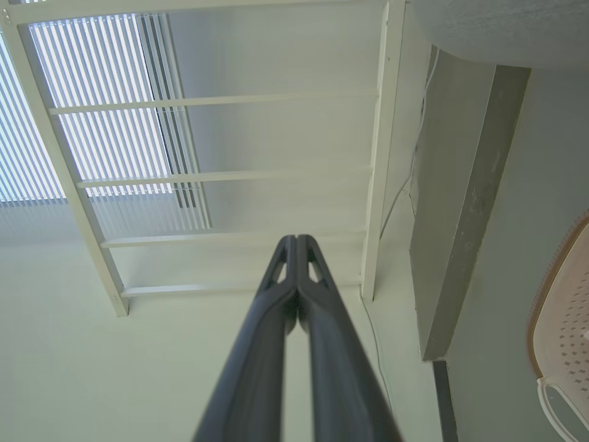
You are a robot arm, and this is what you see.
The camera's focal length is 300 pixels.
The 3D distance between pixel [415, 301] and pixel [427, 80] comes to 69.2 cm.
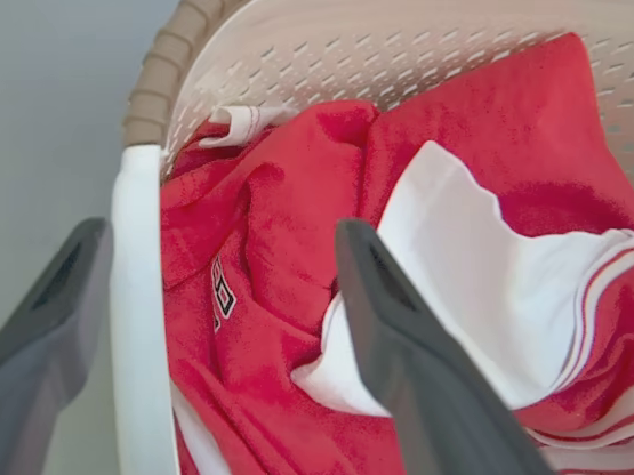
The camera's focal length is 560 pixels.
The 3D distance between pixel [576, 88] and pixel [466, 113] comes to 3.6 cm.
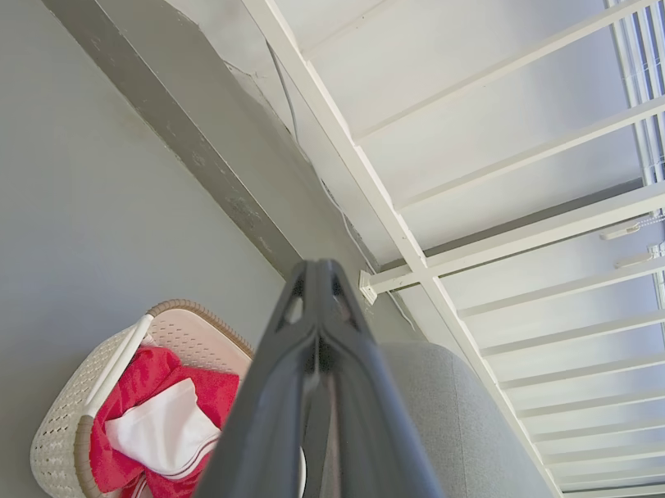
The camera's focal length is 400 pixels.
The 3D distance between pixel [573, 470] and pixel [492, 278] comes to 89.7 cm.
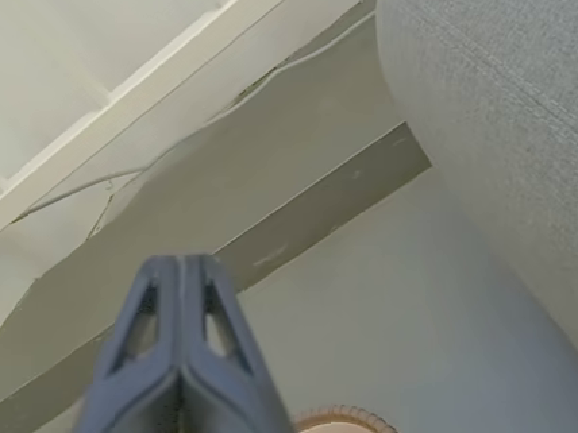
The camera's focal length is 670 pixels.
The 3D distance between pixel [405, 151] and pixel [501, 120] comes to 44.1 cm.
